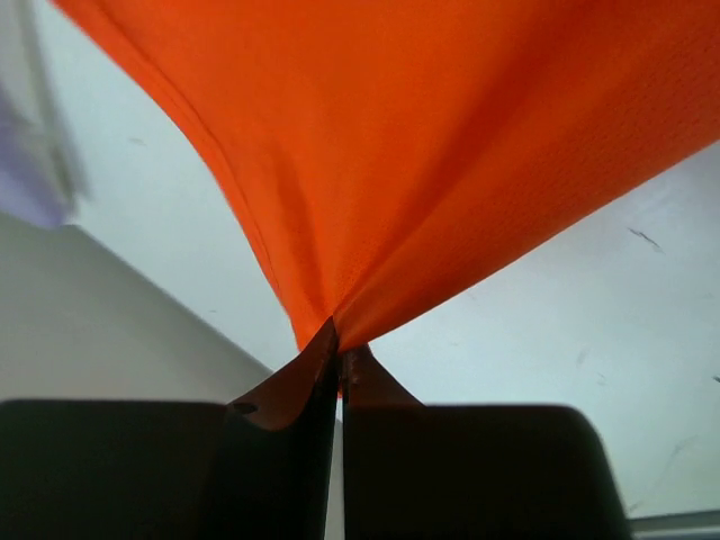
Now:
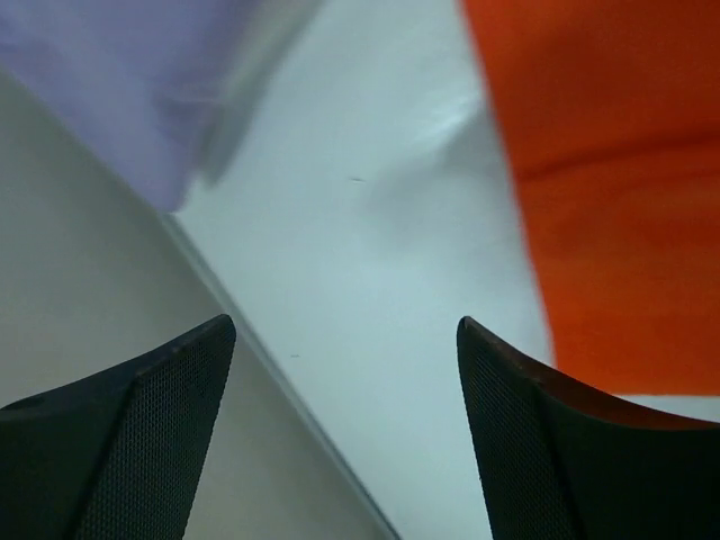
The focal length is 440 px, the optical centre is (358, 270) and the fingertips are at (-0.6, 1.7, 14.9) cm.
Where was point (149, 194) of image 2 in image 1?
[36, 218]
